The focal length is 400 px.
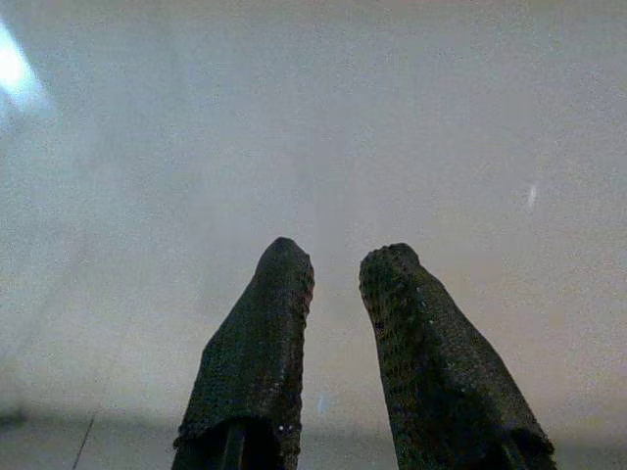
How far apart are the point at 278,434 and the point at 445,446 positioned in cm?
2.6

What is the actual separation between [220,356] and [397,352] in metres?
0.035

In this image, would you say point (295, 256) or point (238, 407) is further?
point (295, 256)

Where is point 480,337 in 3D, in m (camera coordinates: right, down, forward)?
(0.029, 0.019, 0.067)

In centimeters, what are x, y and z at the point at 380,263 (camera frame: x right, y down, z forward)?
(1.6, 0.8, 9.2)

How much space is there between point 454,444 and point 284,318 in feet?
0.108

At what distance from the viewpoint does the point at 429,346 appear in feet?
0.213

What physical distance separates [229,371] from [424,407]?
0.108ft

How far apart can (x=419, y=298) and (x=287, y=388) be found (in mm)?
28

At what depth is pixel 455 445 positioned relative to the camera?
0.192ft

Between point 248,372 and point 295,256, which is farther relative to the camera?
point 295,256

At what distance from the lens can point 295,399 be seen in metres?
0.063

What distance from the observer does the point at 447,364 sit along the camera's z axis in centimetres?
6.1

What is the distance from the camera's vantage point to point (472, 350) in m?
0.063

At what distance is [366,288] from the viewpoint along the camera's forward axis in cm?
10.3

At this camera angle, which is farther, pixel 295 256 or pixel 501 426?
pixel 295 256

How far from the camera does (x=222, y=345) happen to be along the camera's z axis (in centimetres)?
6.6

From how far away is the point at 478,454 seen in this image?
2.20 inches

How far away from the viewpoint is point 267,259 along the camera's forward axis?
0.090 meters

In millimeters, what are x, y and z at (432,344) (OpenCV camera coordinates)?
(20, 19, 64)
